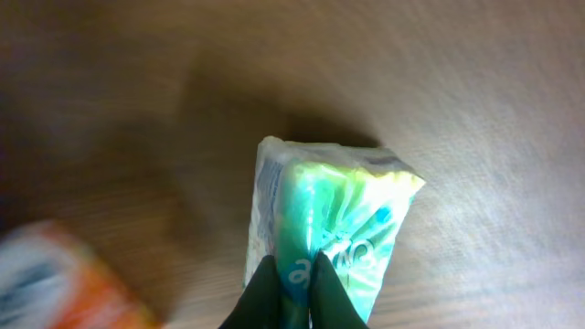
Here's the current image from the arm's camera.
Question: What about the teal packet, within 10 mm of the jaw tips?
Answer: nope

